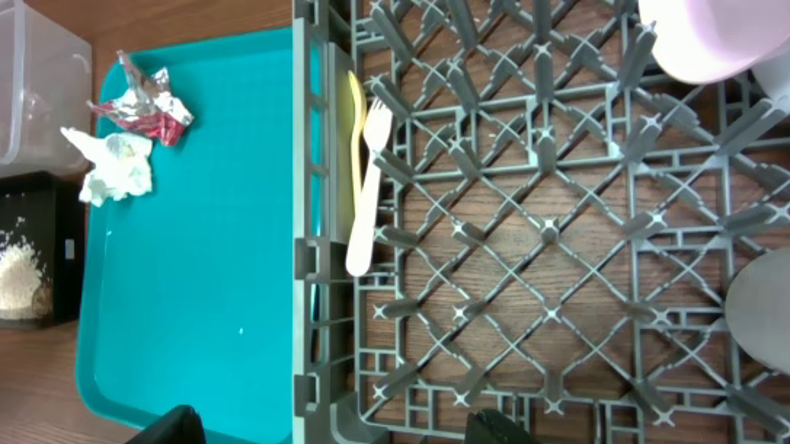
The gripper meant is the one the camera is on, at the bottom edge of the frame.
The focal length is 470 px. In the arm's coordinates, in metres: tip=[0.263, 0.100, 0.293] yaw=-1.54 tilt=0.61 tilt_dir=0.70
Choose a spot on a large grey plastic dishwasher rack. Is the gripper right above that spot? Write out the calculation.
Large grey plastic dishwasher rack: pixel (749, 224)
Spot straight below the gripper: (487, 321)
Gap right in the picture: about 0.154 m
Gap up in the picture: about 0.064 m
Picture right, in the arm's axes = (cos(yaw), sin(yaw)) = (cos(-1.54), sin(-1.54)) = (0.031, -1.000)
Picture up, in the arm's axes = (-sin(yaw), cos(yaw)) = (1.000, 0.031)
Move = gap right * picture right + gap up * picture up = 0.154 * (0.031, -1.000) + 0.064 * (1.000, 0.031) = (0.069, -0.152) m
New position = tip + move = (0.263, 0.100) + (0.069, -0.152) = (0.332, -0.052) m
Distance to move = sqrt(0.069^2 + (-0.152)^2) = 0.167 m
Lined up (within 0.02 m)? 0.167 >= 0.02, so no
